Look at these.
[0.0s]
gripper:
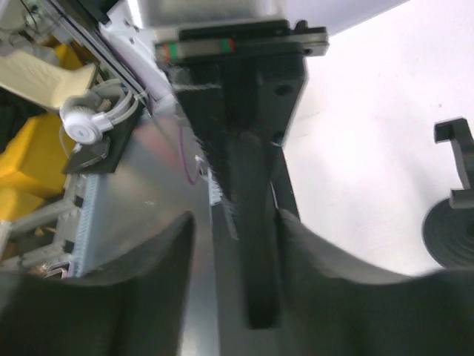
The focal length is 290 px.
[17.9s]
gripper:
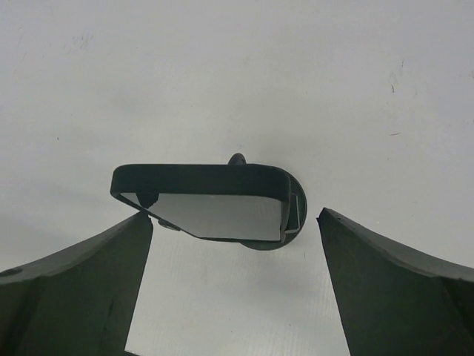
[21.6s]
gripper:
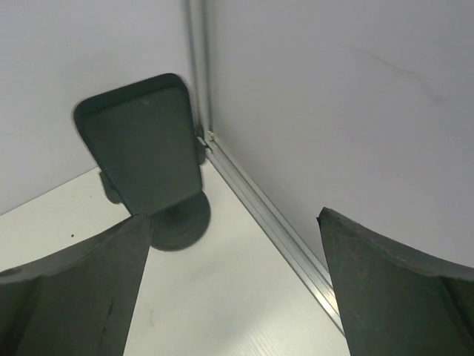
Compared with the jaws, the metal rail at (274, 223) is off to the right.
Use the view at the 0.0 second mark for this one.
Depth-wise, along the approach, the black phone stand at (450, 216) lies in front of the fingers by 5.0 inches.
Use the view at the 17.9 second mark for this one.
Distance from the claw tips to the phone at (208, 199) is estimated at 1.2 inches.
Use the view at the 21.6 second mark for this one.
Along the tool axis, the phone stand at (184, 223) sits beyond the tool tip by 5.6 inches.
